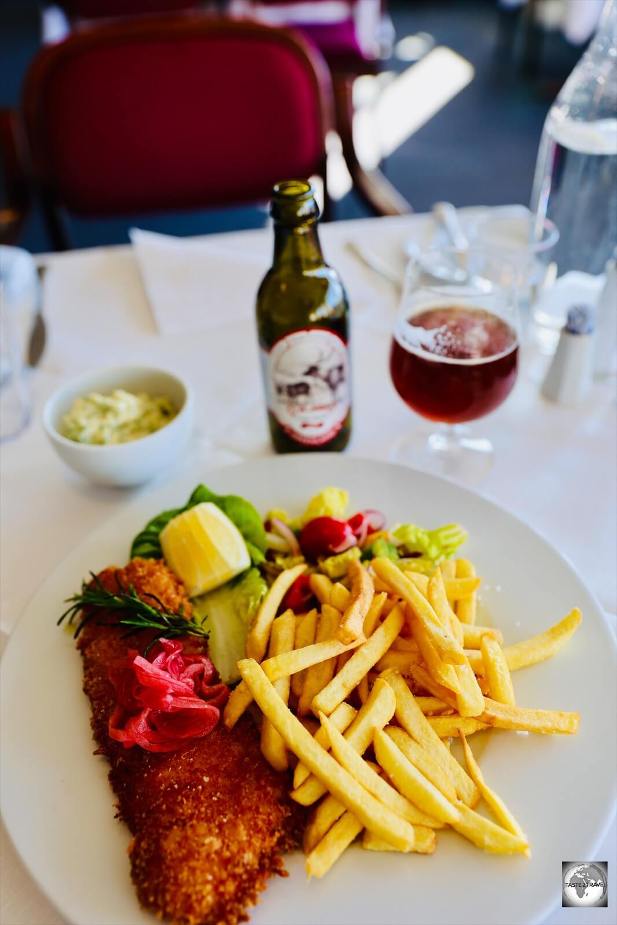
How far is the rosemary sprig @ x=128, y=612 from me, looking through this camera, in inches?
It's 25.3in away.
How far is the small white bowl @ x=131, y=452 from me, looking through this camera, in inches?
It's 28.5in away.
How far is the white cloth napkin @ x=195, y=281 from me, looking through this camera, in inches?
It's 37.7in away.
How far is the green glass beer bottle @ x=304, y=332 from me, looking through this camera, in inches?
It's 28.1in away.
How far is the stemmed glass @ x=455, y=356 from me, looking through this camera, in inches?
It's 28.5in away.
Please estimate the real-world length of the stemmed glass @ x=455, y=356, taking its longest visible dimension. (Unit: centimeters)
14.4cm or so.
